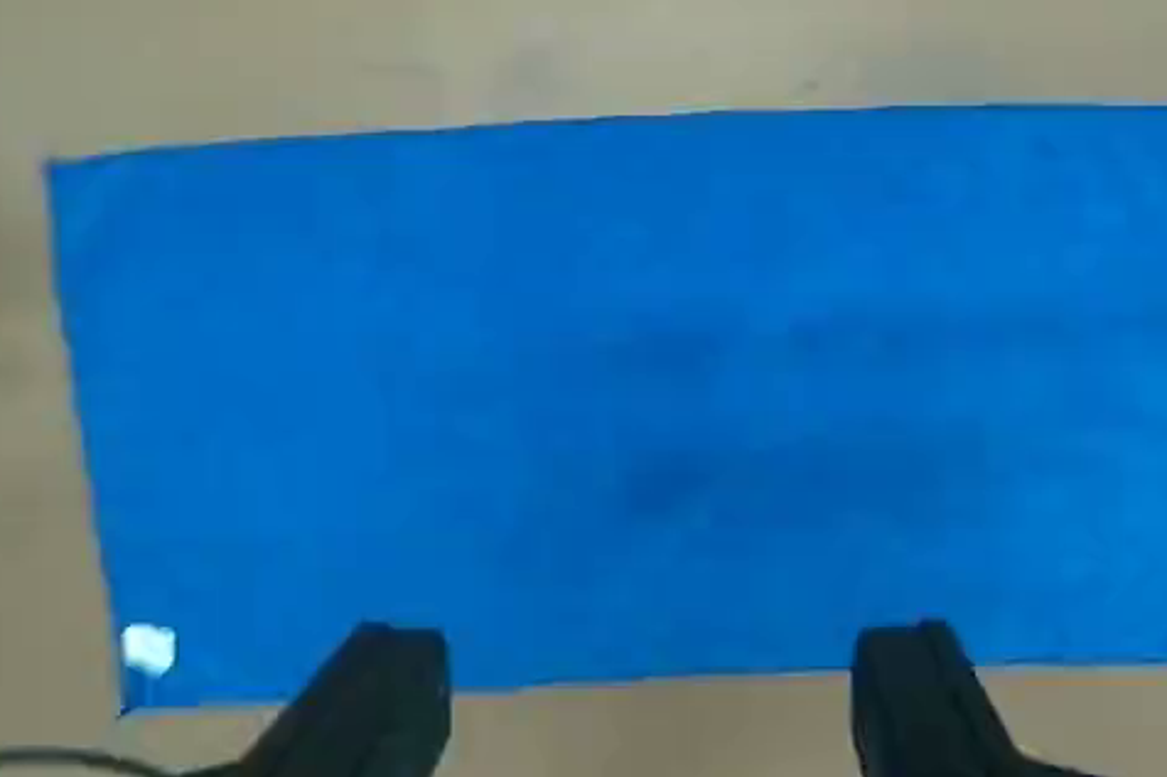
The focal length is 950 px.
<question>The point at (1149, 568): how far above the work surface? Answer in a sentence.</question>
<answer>Relative to the work surface, the height of the point at (1149, 568) is 0.0 cm.</answer>
